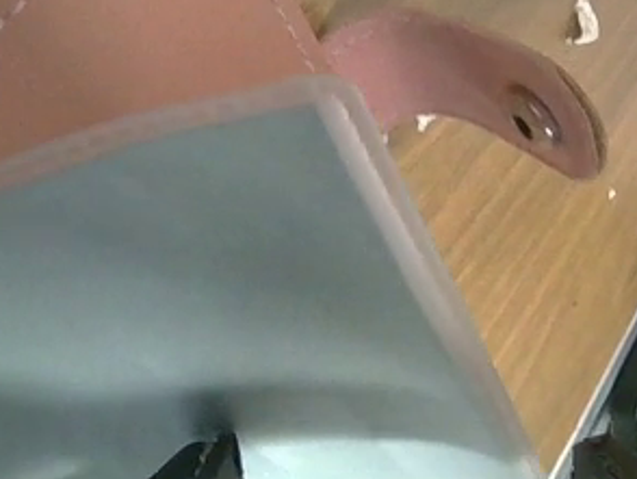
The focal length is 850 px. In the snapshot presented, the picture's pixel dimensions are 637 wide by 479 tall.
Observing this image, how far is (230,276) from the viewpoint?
7.8cm

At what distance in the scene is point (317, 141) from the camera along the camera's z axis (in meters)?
0.067

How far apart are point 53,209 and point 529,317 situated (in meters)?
0.162

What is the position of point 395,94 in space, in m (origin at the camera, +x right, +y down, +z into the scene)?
(0.012, -0.023, 0.132)

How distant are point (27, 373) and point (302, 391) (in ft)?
0.091

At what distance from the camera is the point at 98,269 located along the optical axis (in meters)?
0.075

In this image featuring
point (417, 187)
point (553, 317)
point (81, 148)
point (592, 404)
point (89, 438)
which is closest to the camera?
point (81, 148)

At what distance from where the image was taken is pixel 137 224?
0.236 feet

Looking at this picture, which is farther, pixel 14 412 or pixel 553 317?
pixel 553 317

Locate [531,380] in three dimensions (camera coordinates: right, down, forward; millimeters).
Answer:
(56, 37, 221)

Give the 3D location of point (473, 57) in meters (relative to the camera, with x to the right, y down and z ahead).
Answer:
(0.022, -0.026, 0.120)

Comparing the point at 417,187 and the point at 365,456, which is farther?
the point at 417,187

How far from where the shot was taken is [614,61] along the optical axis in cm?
22.2

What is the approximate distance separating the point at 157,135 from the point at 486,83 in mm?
68

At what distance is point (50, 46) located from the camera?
0.084 meters

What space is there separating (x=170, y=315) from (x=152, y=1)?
0.034 metres

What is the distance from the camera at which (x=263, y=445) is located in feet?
0.323

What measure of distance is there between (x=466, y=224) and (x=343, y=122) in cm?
11.2

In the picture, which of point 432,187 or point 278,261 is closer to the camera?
point 278,261

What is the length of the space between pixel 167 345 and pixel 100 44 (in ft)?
0.102

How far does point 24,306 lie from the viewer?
0.076 m

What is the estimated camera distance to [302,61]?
11.3cm

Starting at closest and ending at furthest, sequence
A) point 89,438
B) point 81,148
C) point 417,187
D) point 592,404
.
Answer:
point 81,148
point 89,438
point 417,187
point 592,404
